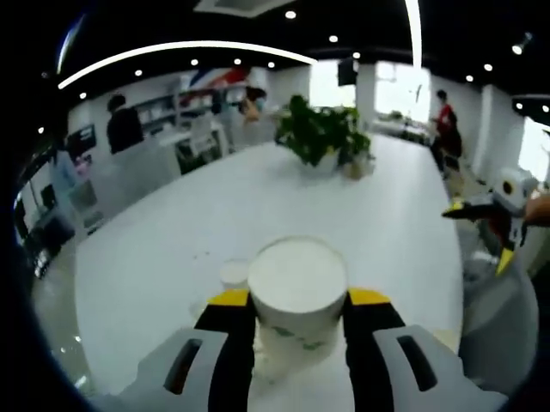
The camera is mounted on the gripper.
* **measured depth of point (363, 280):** 33.7 cm
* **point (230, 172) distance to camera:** 83.6 cm
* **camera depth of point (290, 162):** 89.9 cm
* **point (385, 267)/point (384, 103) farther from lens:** point (384, 103)
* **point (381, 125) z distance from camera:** 280.7 cm
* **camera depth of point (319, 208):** 55.5 cm
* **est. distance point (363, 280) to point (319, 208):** 27.3 cm
